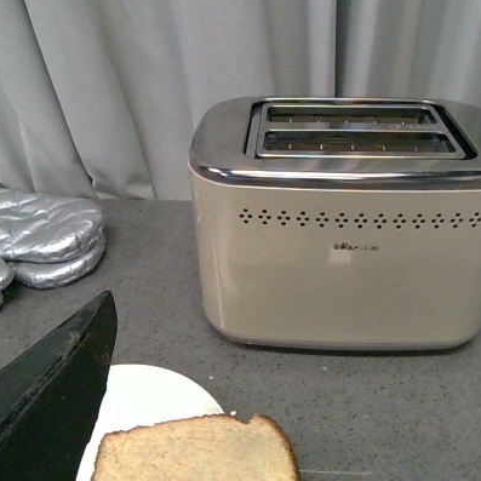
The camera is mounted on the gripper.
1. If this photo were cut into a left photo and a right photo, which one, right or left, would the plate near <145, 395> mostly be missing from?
right
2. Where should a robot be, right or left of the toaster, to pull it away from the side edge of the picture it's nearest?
left
